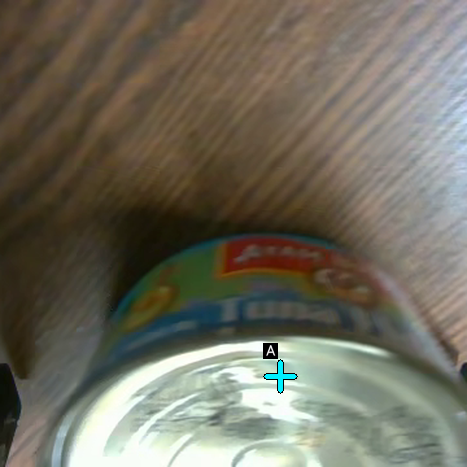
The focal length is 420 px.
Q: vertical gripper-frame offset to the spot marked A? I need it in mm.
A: up 26 mm
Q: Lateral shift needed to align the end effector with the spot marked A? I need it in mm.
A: right 7 mm
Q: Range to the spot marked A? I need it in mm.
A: approx. 62 mm
